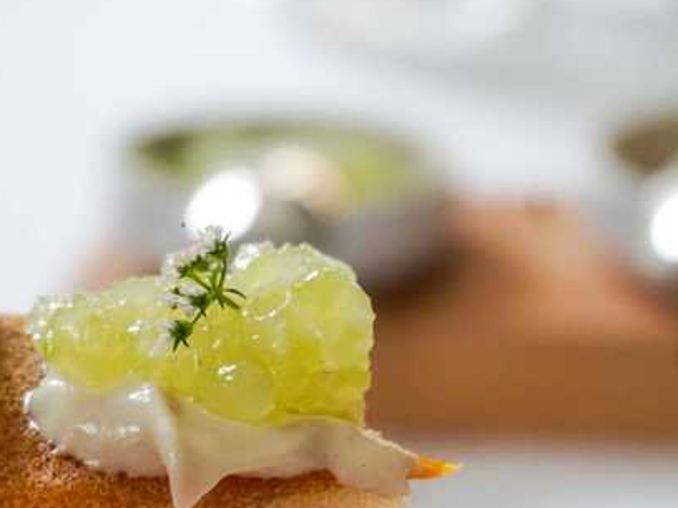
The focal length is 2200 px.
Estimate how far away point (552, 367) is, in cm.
44.0
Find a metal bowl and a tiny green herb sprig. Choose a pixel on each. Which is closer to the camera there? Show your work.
Metal bowl: pixel (289, 191), depth ≈ 47.3 cm
Tiny green herb sprig: pixel (198, 283), depth ≈ 23.6 cm
Comparison: 23.6 < 47.3
Answer: tiny green herb sprig
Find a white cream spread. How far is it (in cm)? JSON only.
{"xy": [205, 442], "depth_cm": 23.3}
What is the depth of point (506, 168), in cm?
57.1
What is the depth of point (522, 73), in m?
0.635
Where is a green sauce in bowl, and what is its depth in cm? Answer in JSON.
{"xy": [260, 138], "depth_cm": 51.5}
